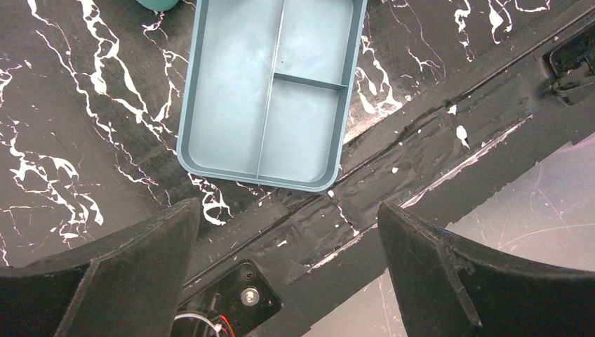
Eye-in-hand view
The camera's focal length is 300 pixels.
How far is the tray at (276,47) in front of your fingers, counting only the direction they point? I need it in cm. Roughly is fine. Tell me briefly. Roughly 21 cm.
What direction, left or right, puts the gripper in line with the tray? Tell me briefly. For the tray, it's left.
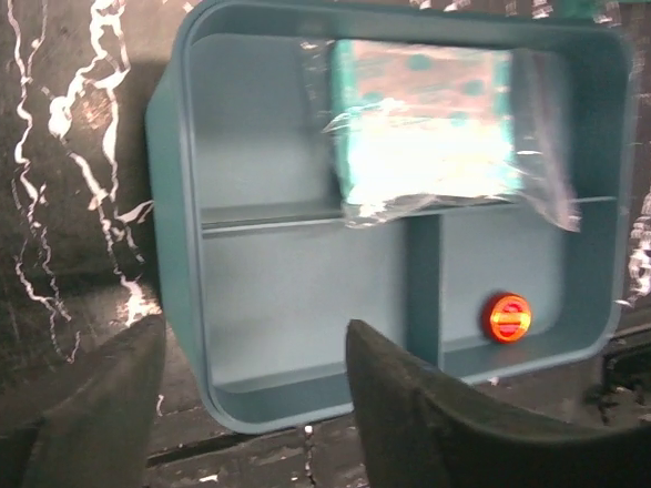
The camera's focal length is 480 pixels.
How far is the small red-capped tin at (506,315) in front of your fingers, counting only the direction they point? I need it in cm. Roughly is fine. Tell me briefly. Roughly 5 cm.
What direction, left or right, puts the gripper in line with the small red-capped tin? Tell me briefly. For the small red-capped tin, it's right.
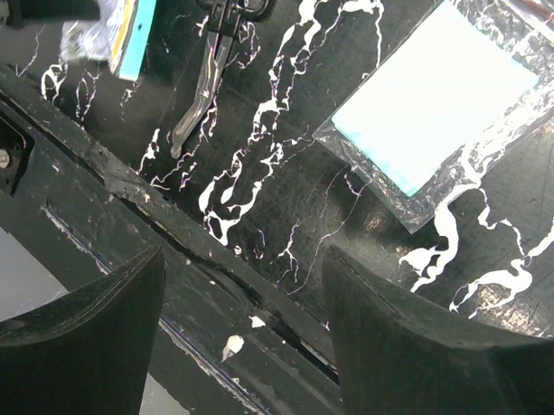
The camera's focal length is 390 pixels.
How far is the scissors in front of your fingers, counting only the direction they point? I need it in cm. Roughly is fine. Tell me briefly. Roughly 20 cm.
